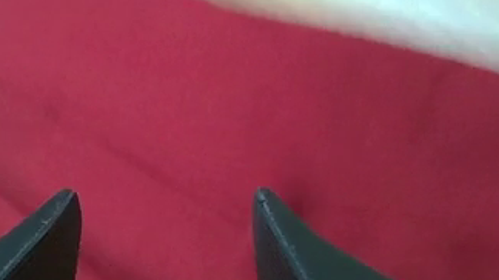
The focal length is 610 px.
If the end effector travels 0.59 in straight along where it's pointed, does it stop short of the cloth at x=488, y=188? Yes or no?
Yes
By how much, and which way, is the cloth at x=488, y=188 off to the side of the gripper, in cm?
11.2 cm to the right
